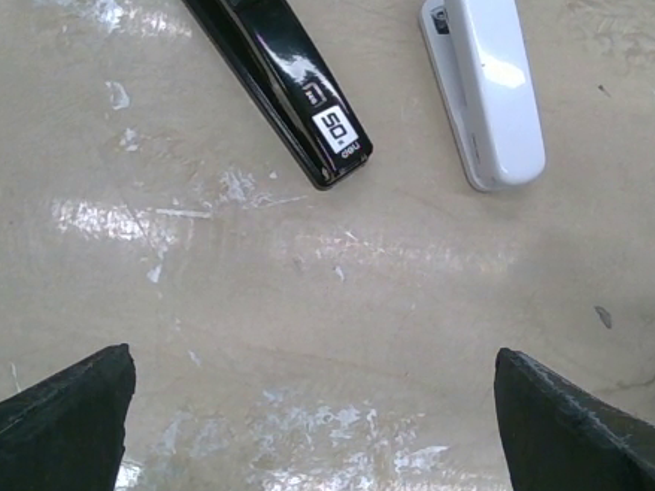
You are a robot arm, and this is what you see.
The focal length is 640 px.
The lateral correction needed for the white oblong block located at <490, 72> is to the right.
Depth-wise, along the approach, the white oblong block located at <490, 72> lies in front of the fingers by 18 cm.
